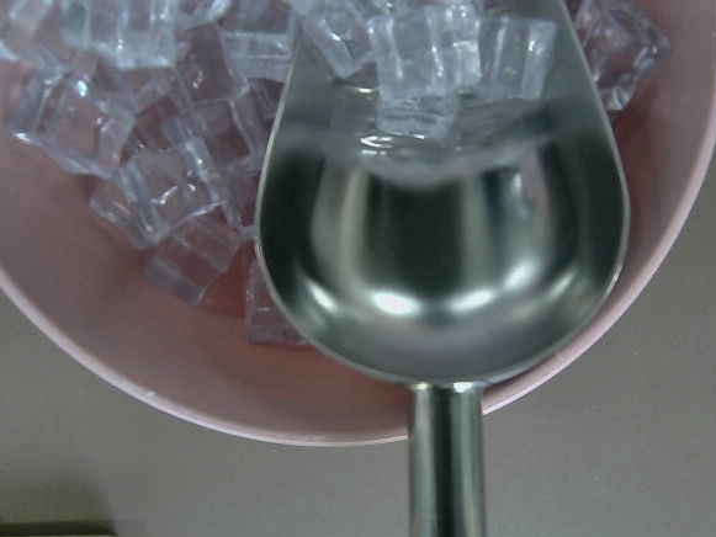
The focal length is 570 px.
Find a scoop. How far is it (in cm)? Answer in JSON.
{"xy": [439, 286], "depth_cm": 16.4}
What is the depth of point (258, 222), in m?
0.152
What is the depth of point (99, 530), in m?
0.259
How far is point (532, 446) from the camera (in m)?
0.255
